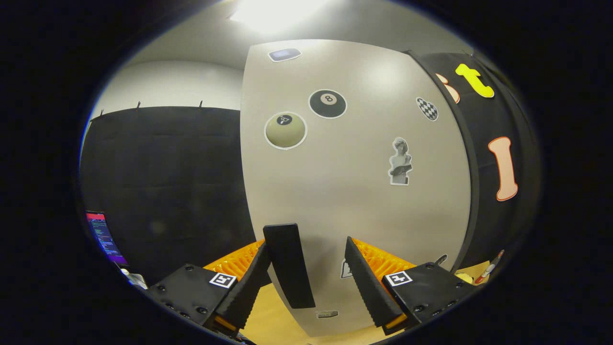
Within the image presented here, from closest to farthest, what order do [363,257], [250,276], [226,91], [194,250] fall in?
[250,276] → [363,257] → [194,250] → [226,91]

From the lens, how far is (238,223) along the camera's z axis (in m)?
0.87

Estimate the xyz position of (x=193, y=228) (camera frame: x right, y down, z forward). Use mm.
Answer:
(-668, 325, 660)

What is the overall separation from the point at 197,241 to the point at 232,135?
0.84m

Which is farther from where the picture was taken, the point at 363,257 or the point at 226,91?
the point at 226,91

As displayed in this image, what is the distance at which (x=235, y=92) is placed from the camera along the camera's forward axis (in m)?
1.23

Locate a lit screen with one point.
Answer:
[105,238]

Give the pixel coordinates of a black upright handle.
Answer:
(289, 266)

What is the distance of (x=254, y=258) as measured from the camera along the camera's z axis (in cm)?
10.1

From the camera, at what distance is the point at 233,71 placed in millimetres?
1235

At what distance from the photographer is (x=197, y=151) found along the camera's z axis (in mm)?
772

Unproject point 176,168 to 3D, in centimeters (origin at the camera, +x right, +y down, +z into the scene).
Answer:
(-77.4, -6.8, 65.3)

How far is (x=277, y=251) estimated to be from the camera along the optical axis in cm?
13.1

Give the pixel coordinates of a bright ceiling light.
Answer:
[273,12]

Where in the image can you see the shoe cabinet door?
(354,191)

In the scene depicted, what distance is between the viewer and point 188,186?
0.70 m

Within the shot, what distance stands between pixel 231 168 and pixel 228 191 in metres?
0.17

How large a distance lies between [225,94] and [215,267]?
5.424 ft

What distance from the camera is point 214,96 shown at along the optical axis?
1.04m

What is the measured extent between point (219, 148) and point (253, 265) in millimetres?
1028

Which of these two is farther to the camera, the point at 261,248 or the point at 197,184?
the point at 197,184
